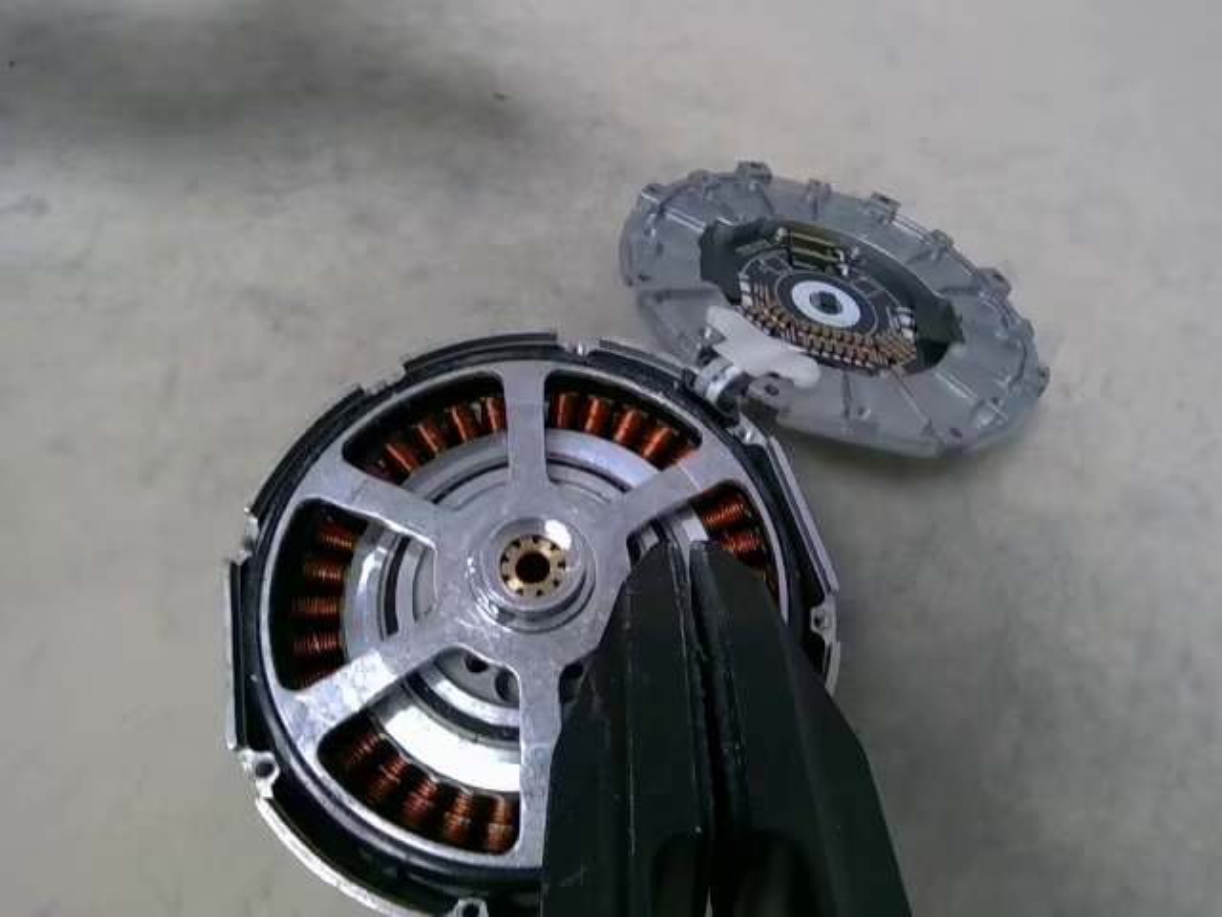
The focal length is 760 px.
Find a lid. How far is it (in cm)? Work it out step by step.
Pixel: (867, 333)
Endpoints: (647, 188), (1013, 427)
Apparent size = sqrt((1013 - 647)**2 + (427 - 188)**2) = 437 px
Real size ~ 8.5 cm
Distance from the camera = focal length * real size / apparent size = 760 * 8.5 / 437 = 14.8 cm
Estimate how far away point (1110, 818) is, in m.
0.115
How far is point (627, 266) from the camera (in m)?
0.140
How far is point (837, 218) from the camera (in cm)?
16.8
